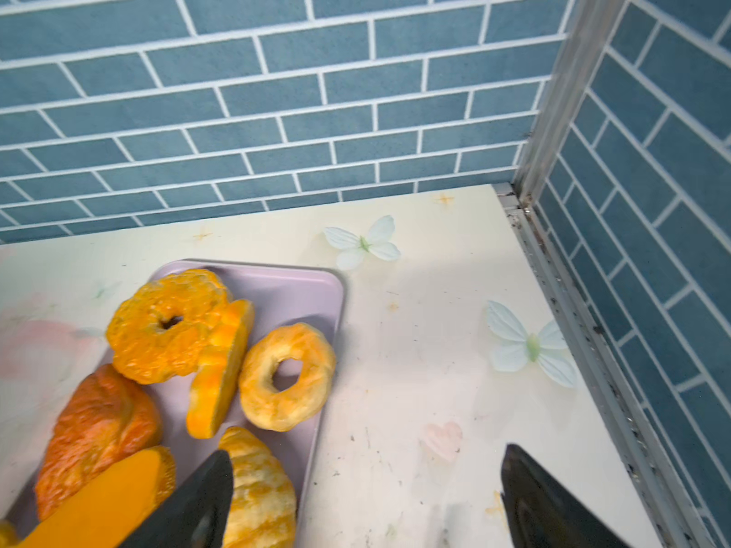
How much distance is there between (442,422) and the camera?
0.304 metres

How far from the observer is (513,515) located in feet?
0.273

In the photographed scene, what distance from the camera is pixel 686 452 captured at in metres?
0.297

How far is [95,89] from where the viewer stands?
360mm

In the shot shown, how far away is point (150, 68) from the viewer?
1.152ft

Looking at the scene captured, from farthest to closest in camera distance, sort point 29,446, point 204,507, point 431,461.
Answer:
point 29,446
point 431,461
point 204,507

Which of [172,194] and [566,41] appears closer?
[566,41]

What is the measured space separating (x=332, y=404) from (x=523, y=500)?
0.263 metres

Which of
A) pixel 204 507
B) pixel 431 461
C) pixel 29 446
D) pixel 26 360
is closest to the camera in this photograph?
pixel 204 507

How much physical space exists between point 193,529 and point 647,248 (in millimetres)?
428

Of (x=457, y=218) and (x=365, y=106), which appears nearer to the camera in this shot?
(x=365, y=106)

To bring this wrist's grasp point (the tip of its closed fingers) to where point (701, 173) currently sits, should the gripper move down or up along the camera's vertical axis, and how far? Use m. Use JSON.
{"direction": "up", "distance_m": 0.135}

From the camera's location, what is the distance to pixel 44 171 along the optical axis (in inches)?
16.82

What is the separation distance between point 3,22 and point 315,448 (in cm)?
49.7

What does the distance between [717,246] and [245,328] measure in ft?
1.417

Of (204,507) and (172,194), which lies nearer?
(204,507)

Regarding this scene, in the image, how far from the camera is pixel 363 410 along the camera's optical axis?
31.4 cm

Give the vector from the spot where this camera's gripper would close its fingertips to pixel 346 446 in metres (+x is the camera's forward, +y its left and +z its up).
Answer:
(0.204, 0.017, -0.104)

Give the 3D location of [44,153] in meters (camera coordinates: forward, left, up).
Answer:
(0.409, 0.425, 0.150)

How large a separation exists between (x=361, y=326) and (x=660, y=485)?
328mm

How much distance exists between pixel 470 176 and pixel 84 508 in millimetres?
573

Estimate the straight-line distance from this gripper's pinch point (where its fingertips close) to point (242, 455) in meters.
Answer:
0.214

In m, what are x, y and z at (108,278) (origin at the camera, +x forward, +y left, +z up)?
(0.441, 0.373, -0.007)

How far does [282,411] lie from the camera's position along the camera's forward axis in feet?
0.919

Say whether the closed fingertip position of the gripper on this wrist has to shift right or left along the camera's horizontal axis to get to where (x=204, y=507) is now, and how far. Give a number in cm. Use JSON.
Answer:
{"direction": "left", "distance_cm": 3.8}

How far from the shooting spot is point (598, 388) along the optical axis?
1.092 feet

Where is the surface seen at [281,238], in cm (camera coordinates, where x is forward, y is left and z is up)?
(45.9, 12.4, 4.8)
